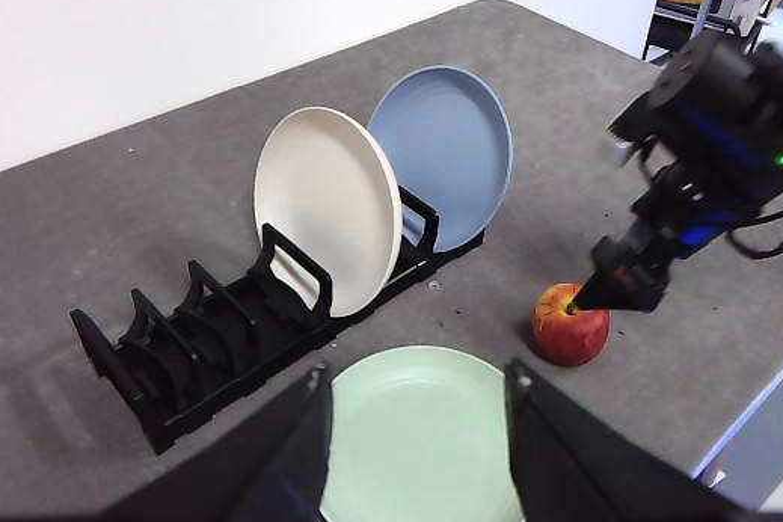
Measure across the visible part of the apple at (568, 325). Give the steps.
Physical span ≈ 7.4 cm
Edges: (539, 298), (598, 354)
Apparent span = √((598 − 539)² + (354 − 298)²) = 81 px
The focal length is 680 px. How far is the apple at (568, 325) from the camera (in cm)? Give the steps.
Distance from the camera = focal length × physical span / apparent span = 680 × 7.4 / 81 = 62.1 cm
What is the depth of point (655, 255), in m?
0.551
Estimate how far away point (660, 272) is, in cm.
56.3
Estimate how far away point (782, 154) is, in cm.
46.5
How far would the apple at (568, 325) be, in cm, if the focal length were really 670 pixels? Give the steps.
Distance from the camera = focal length × physical span / apparent span = 670 × 7.4 / 81 = 61.2 cm
